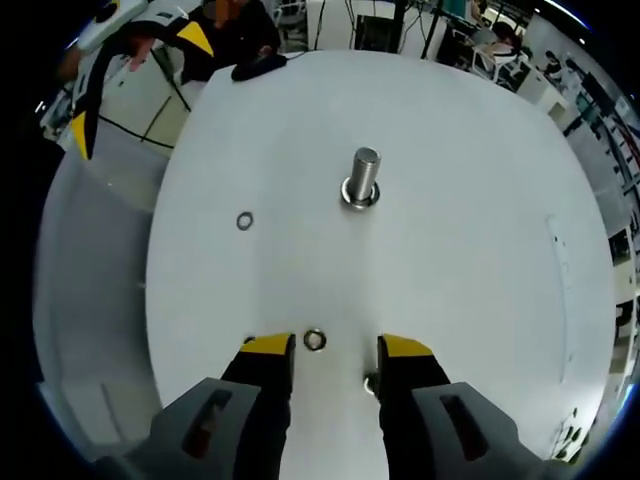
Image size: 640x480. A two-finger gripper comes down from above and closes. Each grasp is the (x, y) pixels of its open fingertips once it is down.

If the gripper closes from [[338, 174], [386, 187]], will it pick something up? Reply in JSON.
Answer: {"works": true}

